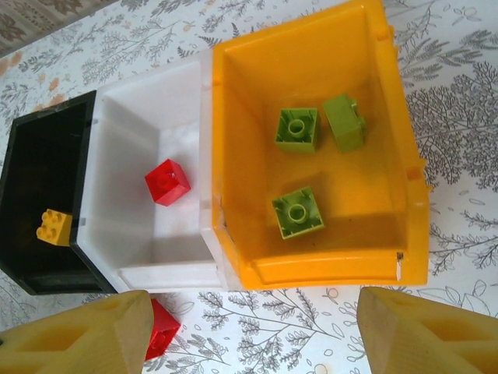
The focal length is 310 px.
**Can you tell me if the white bin seen at [133, 234] is right or left of the orange-yellow bin seen at [327, 269] in this shot?
A) right B) left**
B) left

**Would the fingertips go beyond being level with the orange-yellow bin seen at [327, 269] if the gripper moved 60 mm the way it points?
A) No B) Yes**
A) No

